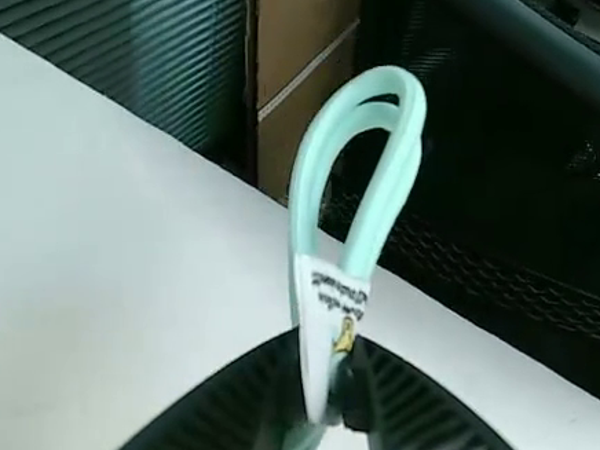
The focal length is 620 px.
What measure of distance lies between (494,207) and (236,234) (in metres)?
0.212

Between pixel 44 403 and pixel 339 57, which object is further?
pixel 339 57

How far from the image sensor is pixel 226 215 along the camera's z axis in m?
0.452

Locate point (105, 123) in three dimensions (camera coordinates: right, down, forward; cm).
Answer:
(-14.7, -7.7, 48.9)

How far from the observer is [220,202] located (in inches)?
18.05

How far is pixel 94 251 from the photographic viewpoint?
1.368ft

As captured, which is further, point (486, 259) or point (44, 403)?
point (486, 259)

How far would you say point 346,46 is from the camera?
4.659 ft

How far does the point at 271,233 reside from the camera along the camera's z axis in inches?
17.64

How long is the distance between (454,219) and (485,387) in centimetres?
17.9

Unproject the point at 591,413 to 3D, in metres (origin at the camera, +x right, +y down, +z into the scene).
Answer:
(0.194, 0.126, 0.397)

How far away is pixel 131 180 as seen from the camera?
1.501 ft

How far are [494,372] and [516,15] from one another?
227mm

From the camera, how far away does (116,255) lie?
16.45 inches

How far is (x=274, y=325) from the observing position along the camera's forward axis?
40.3 cm

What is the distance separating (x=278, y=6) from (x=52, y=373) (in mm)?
874

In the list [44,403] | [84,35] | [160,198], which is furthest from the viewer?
[84,35]

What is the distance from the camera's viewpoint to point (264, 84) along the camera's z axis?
1.171 meters

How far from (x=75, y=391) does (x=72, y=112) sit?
22.7 centimetres

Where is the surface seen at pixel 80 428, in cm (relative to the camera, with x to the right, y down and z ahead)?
(-11.8, 11.1, 34.7)

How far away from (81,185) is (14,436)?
6.98 inches

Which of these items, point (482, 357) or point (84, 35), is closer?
point (482, 357)

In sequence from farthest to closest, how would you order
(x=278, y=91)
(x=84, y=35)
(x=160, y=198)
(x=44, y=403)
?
(x=278, y=91) > (x=84, y=35) > (x=160, y=198) > (x=44, y=403)
